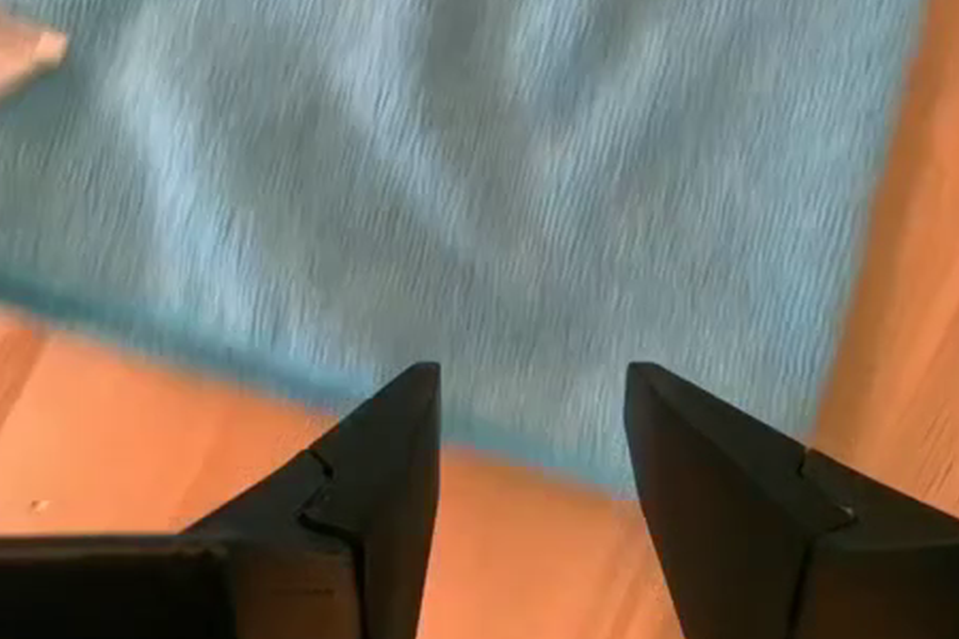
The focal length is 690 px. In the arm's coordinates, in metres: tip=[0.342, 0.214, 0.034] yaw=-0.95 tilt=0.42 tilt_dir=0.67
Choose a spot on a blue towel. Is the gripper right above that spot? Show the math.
Blue towel: pixel (463, 128)
Going straight down, the gripper lands at: (532, 378)
Error right in the image ~ -0.014 m
Error up in the image ~ 0.053 m
Image right, in the arm's axes = (cos(yaw), sin(yaw)) = (cos(-0.95), sin(-0.95)) = (0.582, -0.813)
Image up, in the arm's axes = (-sin(yaw), cos(yaw)) = (0.813, 0.582)
Move = error right * image right + error up * image up = -0.014 * (0.582, -0.813) + 0.053 * (0.813, 0.582) = (0.035, 0.042) m
Goal = tip + move = (0.342, 0.214) + (0.035, 0.042) = (0.377, 0.256) m
Length of the move = sqrt(0.035**2 + 0.042**2) = 0.055 m
Lined up (within 0.02 m)? 0.055 >= 0.02, so no
